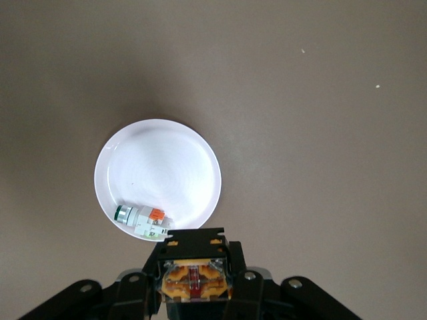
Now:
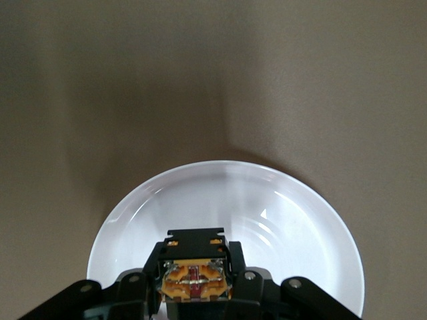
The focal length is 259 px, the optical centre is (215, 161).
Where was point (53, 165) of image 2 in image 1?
[64, 152]
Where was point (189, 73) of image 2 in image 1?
[110, 91]
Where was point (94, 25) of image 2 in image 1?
[61, 83]
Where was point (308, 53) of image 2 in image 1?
[157, 65]
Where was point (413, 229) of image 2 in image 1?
[235, 126]
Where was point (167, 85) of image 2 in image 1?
[102, 99]
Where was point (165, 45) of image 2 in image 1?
[95, 82]
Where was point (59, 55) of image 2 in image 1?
[50, 102]
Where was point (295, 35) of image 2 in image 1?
[149, 59]
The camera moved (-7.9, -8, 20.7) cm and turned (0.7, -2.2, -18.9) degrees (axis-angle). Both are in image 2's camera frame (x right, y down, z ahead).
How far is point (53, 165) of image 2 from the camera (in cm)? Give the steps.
In image 1: (64, 152)
Lens distortion: small
With the camera's turn undone = (64, 152) rotated by (-0.7, 2.2, 18.9) degrees = (87, 110)
Parallax in y = 110 - 165 = -55 px
Pixels from centre = 110 - 161 = -51 px
Depth = (focal length * move down - pixels from centre * move ahead) / parallax = (259 * (-8) - (-51) * 20.7) / (-55) = (-2072 - (-1055.7)) / (-55) = -1016.3 / (-55) = 18.5 cm
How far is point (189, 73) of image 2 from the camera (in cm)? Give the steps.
In image 1: (110, 91)
Lens distortion: small
With the camera's turn undone = (110, 91) rotated by (-0.7, 2.2, 18.9) degrees = (149, 67)
Parallax in x = 149 - 189 = -40 px
Pixels from centre = 149 - 215 = -66 px
Depth = (focal length * move right - pixels from centre * move ahead) / parallax = (259 * (-7.9) - (-66) * 20.7) / (-40) = (-2046.1 - (-1366.2)) / (-40) = -679.9 / (-40) = 17.0 cm
